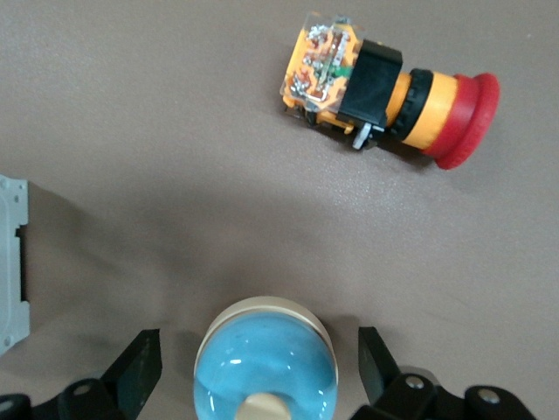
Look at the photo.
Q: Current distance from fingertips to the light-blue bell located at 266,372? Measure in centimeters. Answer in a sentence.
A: The gap from the gripper tips to the light-blue bell located at 266,372 is around 4.0 cm.
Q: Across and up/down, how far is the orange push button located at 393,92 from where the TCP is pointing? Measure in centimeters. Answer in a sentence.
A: Pointing the fingers straight at the orange push button located at 393,92 calls for a shift of 5.3 cm to the right and 10.8 cm up.
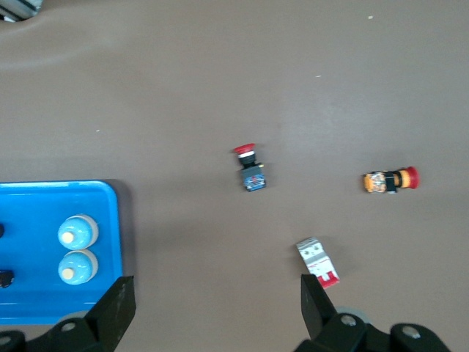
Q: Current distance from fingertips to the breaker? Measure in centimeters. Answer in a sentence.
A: The gap from the gripper tips to the breaker is around 32.9 cm.
